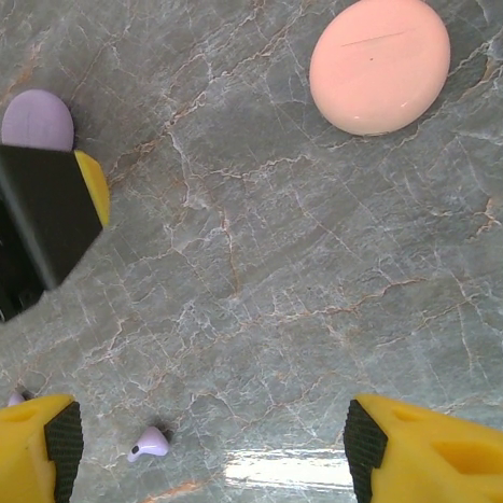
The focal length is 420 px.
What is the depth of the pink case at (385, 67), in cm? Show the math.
Real span ≈ 4.9 cm
Edge pixels: (310, 67), (449, 67)
Span in the image = 449 - 310 = 139 px
Depth = focal length · real span / span in the image = 420 · 4.9 / 139 = 14.8 cm
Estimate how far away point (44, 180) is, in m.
0.16
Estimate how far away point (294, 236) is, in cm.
19.0
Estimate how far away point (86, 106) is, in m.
0.24
